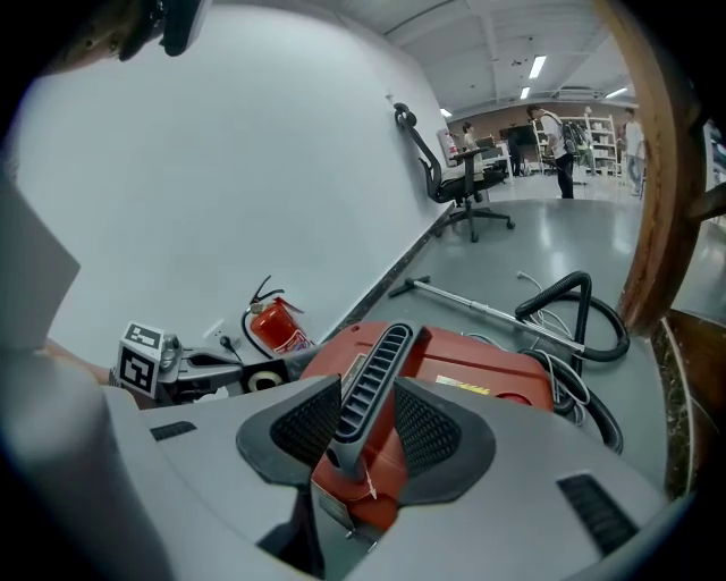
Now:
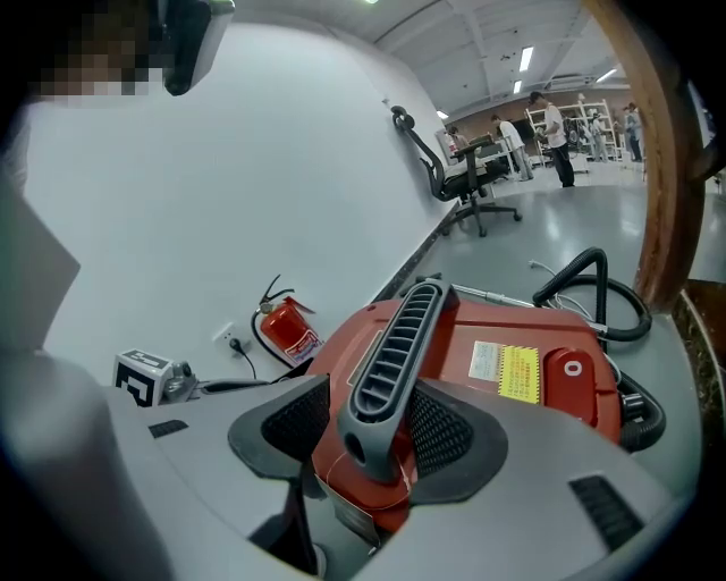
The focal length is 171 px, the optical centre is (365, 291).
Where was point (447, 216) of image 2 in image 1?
[441, 217]
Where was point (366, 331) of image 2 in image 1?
[349, 354]
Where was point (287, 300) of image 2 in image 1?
[277, 300]
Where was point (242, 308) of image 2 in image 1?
[232, 306]
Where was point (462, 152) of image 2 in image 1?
[461, 157]
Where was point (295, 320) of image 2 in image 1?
[284, 321]
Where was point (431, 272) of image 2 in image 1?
[420, 275]
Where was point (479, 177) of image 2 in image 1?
[476, 183]
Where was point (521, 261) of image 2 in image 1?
[509, 270]
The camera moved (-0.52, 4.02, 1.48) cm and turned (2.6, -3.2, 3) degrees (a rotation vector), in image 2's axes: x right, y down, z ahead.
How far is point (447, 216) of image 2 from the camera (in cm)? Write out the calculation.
In image 1: (441, 217)
Lens distortion: too large to triangulate
Depth by eye ≈ 165.5 cm
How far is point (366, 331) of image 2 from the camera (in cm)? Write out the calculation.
In image 1: (349, 354)
Lens distortion: small
Without the rotation = (349, 354) rotated by (-2.6, 3.2, -3) degrees = (362, 363)
Shift in y = 363 - 331 = 32 px
Pixels from centre = 363 - 291 = 72 px
Depth = (focal length × move down - pixels from centre × move ahead) / shift = (171 × 4.02 - 72 × 1.48) / 32 = (687.42 - 106.56) / 32 = 580.86 / 32 = 18.2 cm
